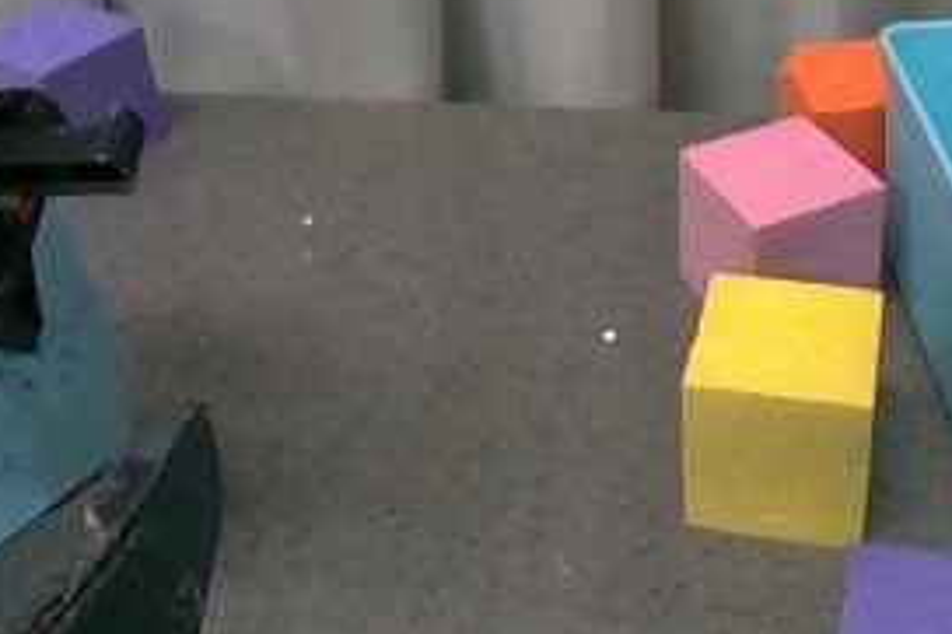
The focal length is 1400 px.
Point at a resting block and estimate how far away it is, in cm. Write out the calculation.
Location: (782, 366)
Edges: (765, 535), (790, 281)
Span in pixels = sqrt((790 - 765)^2 + (535 - 281)^2) = 255 px
Actual span ≈ 8.2 cm
Depth = focal length * actual span / span in pixels = 1400 * 8.2 / 255 = 45.0 cm
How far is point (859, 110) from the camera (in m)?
0.579
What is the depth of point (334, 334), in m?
0.546
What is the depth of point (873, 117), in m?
0.580
